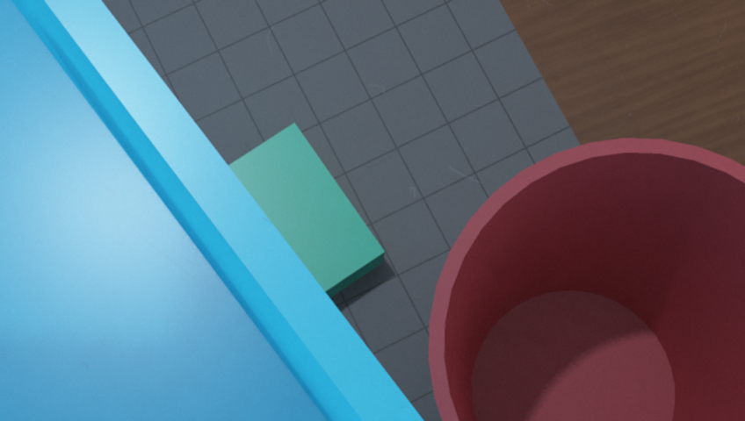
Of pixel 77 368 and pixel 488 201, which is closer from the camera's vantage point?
pixel 488 201

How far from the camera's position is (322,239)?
1.112ft

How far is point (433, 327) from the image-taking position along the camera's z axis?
0.253m

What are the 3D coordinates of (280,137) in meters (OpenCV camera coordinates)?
(-0.024, -0.019, 0.345)

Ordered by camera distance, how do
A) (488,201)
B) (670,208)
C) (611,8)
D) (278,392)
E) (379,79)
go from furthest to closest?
(611,8) > (379,79) > (278,392) > (670,208) > (488,201)

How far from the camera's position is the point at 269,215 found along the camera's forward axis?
13.39 inches

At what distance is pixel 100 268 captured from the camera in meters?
0.348

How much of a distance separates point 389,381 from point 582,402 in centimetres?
17.5

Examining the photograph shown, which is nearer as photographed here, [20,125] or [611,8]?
[20,125]

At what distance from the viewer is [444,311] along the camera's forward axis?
0.833 feet

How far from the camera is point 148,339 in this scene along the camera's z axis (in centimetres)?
34.3

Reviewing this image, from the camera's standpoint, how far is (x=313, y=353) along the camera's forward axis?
6.92 inches

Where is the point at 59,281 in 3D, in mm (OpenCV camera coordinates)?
(-83, 19, 347)

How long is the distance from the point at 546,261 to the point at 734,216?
0.057m

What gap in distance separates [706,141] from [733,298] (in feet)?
3.388

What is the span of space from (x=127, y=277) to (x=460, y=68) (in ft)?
0.351

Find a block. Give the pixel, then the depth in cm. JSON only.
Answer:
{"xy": [309, 210], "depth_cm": 34.1}

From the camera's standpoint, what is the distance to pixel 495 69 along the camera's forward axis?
36.4 centimetres
